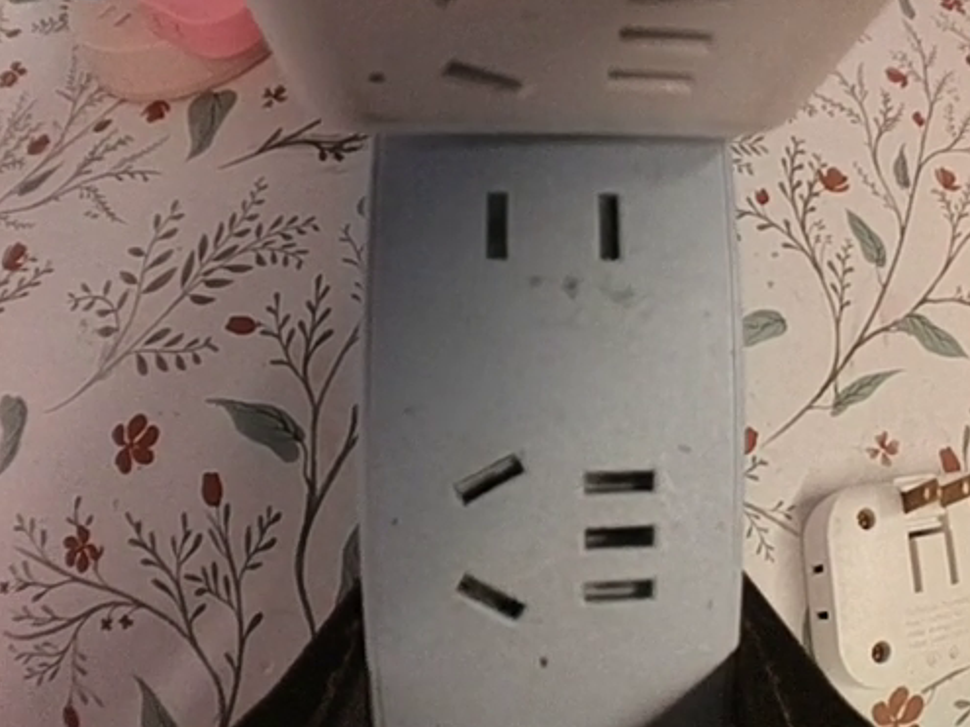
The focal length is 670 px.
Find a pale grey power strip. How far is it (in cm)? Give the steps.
Pixel: (549, 524)
Opposite edges: (367, 440), (739, 440)
Span in pixels = 739 - 367 = 372 px
Physical span: about 4.2 cm
Depth = focal length * physical span / span in pixels = 670 * 4.2 / 372 = 7.6 cm
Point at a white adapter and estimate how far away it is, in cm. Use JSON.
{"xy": [910, 557], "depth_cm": 14.7}
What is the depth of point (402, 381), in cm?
7.1
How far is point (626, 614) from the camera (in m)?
0.068
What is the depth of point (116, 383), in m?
0.169
